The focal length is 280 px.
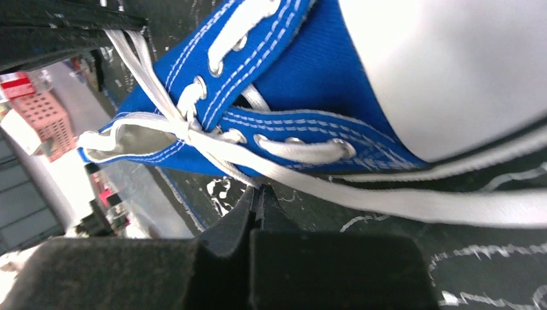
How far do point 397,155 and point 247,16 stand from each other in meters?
0.061

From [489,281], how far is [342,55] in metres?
0.119

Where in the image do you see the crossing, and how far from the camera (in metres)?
[187, 129], 0.125 metres

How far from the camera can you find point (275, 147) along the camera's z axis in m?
0.105

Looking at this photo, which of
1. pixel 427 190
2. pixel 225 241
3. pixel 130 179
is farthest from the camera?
pixel 130 179

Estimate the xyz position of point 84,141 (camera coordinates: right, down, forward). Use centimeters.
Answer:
(-12.4, -1.1, 18.1)

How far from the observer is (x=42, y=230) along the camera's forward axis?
186.1 centimetres

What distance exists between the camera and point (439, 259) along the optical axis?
13.1 cm

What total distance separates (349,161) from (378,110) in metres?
0.025

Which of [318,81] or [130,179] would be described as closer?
[318,81]

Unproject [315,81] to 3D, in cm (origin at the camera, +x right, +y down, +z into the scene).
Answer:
(1.2, -2.2, 8.3)

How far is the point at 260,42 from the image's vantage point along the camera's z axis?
0.281 ft

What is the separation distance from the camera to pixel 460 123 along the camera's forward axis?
0.064 metres

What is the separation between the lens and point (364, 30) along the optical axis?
0.212 feet

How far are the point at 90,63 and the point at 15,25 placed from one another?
28.6 centimetres

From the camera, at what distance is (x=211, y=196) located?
0.287 meters

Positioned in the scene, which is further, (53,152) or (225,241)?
(53,152)

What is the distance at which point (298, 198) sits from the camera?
0.186 meters

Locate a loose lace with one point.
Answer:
(451, 206)
